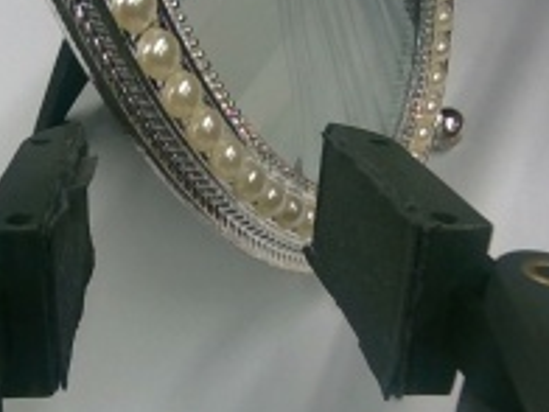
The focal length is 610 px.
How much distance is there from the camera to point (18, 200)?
79mm

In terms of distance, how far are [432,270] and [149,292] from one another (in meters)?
0.10

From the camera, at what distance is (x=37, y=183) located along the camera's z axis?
0.08m

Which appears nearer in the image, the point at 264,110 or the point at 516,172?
the point at 264,110

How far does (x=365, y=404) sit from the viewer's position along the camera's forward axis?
15.1 centimetres

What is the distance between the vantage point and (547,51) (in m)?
0.22

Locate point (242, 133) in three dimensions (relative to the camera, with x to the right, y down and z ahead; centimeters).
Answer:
(-0.6, -1.2, 10.4)

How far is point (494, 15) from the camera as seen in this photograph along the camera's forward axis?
22.9cm

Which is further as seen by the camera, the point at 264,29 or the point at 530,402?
the point at 264,29

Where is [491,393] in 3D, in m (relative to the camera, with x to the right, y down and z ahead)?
(0.025, 0.022, 0.077)

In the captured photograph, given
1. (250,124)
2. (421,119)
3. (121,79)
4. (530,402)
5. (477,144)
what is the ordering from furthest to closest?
(477,144) > (421,119) > (250,124) > (121,79) > (530,402)

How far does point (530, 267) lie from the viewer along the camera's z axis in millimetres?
80

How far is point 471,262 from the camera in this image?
8.0 centimetres

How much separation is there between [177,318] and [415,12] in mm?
100

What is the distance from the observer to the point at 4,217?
75 millimetres

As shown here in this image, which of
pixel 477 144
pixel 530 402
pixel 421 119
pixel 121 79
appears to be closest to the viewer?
pixel 530 402

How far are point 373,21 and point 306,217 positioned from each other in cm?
5.6

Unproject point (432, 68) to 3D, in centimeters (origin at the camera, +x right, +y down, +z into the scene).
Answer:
(4.1, -3.7, 17.1)

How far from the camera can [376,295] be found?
0.09 metres

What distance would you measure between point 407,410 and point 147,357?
0.212ft

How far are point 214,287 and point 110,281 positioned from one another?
3.0 centimetres

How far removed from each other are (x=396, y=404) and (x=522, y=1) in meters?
0.16

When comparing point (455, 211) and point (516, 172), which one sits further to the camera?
point (516, 172)
